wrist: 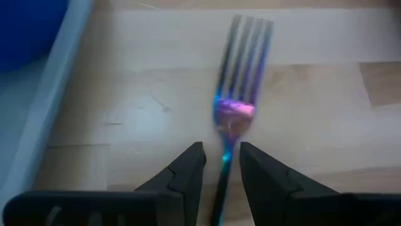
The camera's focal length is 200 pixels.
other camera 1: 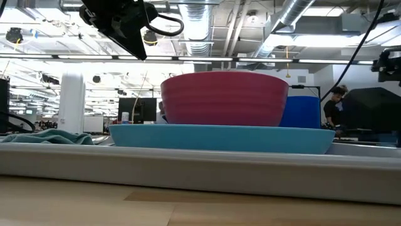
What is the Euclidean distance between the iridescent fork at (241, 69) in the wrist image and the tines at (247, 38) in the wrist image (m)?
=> about 0.023 metres
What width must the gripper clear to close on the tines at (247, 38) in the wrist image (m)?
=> about 0.026 metres
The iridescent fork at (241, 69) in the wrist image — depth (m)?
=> about 0.123 metres
